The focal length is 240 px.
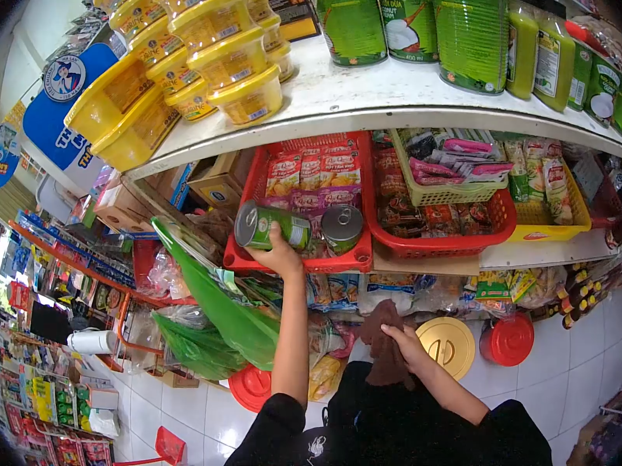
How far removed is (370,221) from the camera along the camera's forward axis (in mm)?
415

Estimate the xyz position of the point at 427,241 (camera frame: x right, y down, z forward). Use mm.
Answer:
(212, 15, 403)

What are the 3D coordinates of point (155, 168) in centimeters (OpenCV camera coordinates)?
(-21.2, -8.8, 27.0)

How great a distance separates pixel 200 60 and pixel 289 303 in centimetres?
35.4

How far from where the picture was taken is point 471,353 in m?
0.764

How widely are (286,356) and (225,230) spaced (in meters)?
0.305

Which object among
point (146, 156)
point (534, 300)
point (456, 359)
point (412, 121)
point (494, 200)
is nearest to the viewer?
point (412, 121)

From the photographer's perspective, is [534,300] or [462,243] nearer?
[462,243]

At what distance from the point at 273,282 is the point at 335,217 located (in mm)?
187

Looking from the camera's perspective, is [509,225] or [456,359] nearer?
[509,225]

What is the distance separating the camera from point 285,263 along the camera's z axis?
37.9cm

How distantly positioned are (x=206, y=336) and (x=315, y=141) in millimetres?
713

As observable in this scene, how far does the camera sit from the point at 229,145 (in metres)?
0.227

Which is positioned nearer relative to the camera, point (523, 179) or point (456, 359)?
point (523, 179)

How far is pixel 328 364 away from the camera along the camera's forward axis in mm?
1022

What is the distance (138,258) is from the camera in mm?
843

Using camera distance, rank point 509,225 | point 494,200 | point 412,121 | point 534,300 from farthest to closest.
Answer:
point 534,300
point 494,200
point 509,225
point 412,121

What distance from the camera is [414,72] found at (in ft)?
0.645

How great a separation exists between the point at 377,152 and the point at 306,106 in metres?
0.400

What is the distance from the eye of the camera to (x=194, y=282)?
1.548 ft

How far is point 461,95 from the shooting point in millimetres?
156

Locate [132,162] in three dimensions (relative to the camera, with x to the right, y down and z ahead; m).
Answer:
(-0.230, -0.091, 0.238)

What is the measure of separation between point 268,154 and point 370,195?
395mm
